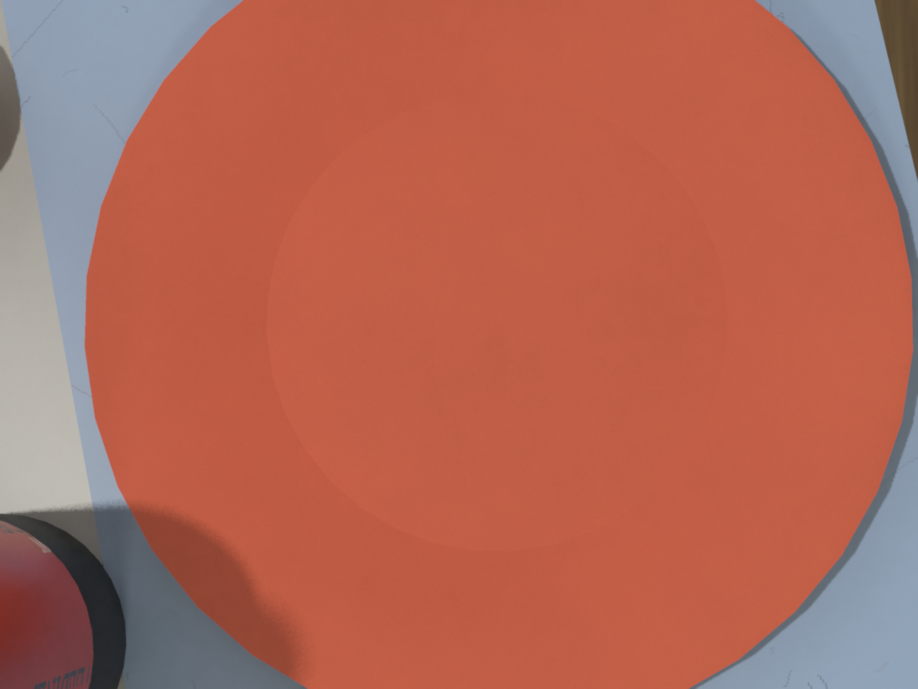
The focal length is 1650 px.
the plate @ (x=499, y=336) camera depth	489mm
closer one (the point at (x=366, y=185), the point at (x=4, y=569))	The point at (x=4, y=569)
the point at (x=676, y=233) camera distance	491mm
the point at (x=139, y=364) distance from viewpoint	479mm
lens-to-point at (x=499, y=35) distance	493mm
